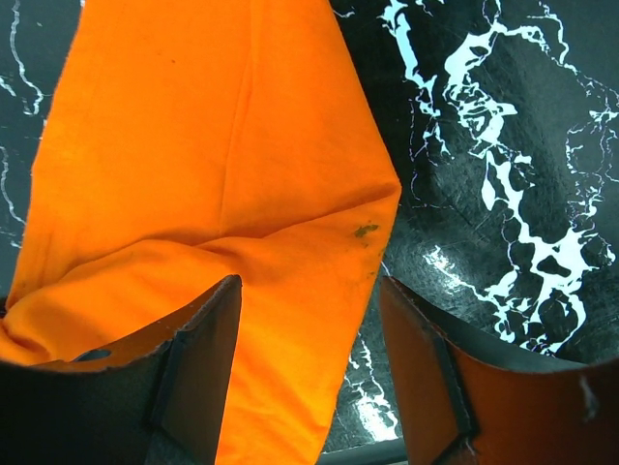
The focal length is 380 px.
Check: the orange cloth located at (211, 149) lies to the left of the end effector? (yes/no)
Yes
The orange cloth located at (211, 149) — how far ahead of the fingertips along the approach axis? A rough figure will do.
9 centimeters.
